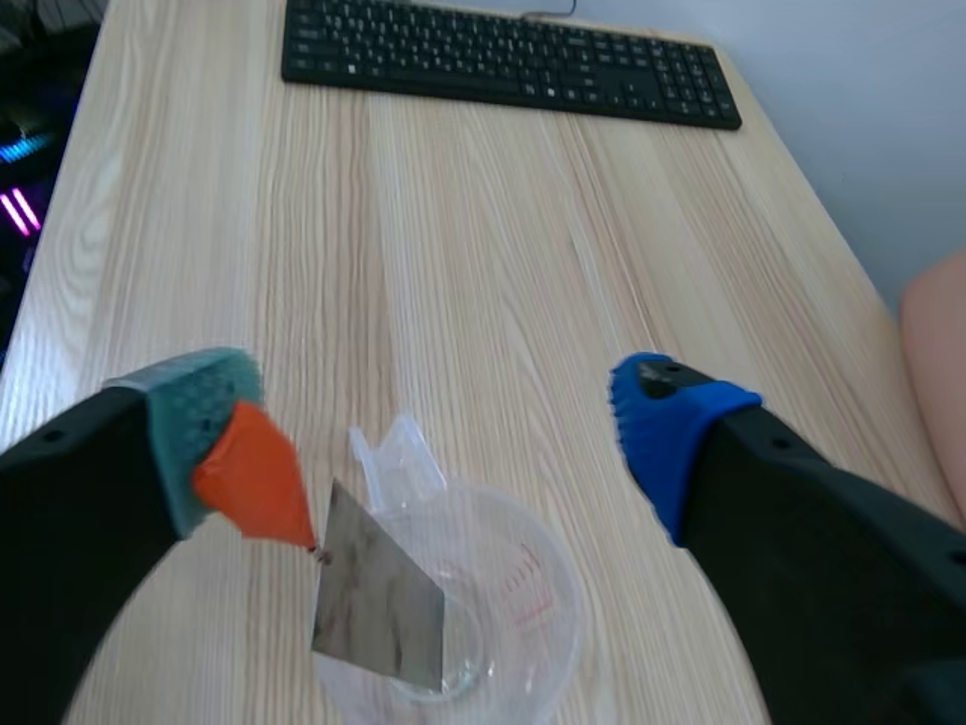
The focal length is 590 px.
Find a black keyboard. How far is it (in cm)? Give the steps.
Position in the image: (504, 61)
Edges: (283, 35), (725, 83)
Apparent size = sqrt((725 - 283)**2 + (83 - 35)**2) = 445 px
Real size ~ 41.0 cm
Depth = focal length * real size / apparent size = 590 * 41.0 / 445 = 54.4 cm
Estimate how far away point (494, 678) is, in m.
0.27
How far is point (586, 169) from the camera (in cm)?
48.2
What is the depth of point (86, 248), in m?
0.35
